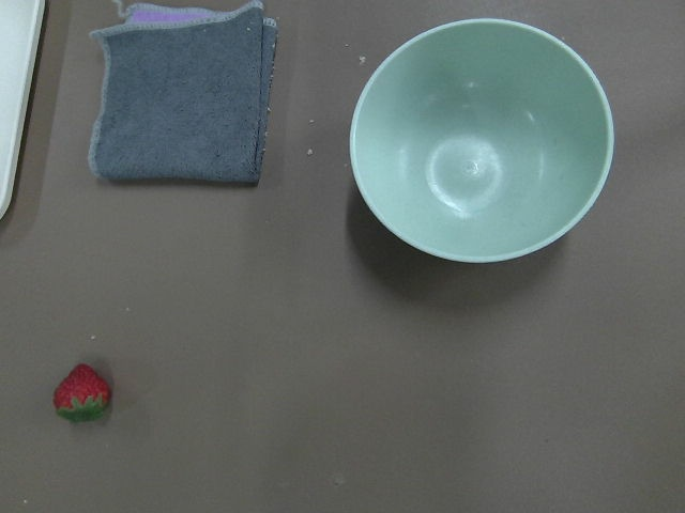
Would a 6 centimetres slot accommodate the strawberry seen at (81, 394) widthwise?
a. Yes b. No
a. Yes
